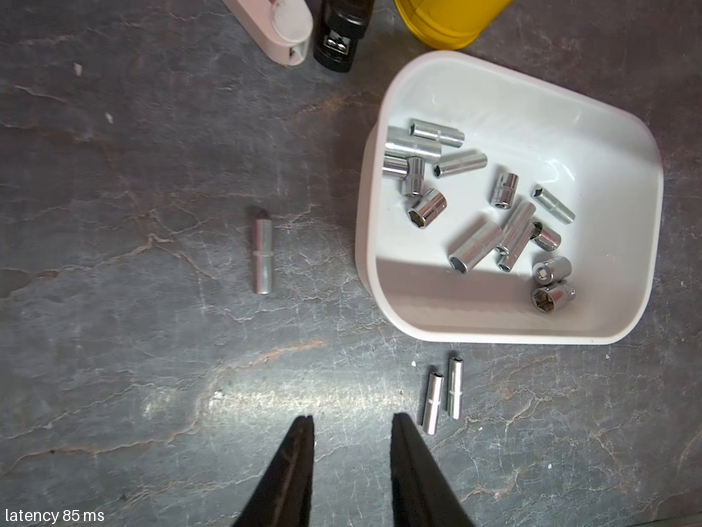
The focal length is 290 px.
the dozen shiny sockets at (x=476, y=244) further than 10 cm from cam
Yes.
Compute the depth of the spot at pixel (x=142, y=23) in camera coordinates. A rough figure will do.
19 cm.
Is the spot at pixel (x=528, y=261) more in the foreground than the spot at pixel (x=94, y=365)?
No.
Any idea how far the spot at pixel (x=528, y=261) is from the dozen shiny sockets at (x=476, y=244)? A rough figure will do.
7 cm.
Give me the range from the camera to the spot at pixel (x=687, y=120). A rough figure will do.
34 cm.
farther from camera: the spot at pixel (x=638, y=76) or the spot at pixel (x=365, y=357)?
The spot at pixel (x=638, y=76).
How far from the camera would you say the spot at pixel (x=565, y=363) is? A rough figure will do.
30 cm.
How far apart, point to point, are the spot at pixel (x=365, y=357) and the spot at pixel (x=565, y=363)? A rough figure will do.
22 cm.
